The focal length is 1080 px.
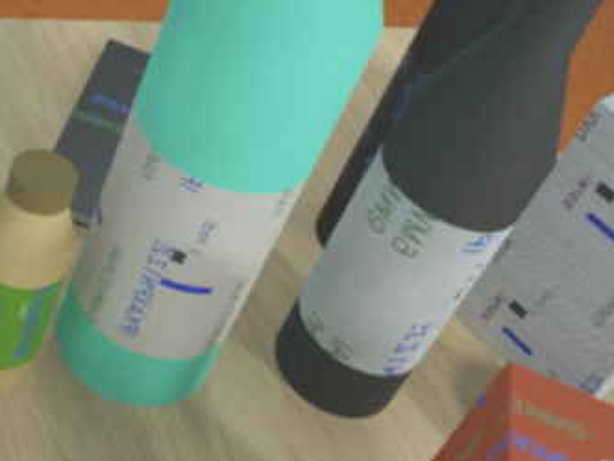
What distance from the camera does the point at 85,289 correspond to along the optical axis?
53.4 cm

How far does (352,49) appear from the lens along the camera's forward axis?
431 mm

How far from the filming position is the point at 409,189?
0.518 m

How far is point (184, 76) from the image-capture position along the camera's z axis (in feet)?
1.447

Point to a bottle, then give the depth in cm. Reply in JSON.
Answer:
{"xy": [13, 273], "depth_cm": 48.0}

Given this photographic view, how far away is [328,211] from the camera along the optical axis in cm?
70.6

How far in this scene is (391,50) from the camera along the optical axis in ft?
3.068

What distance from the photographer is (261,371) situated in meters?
0.614

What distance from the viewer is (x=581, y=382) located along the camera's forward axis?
0.667 m
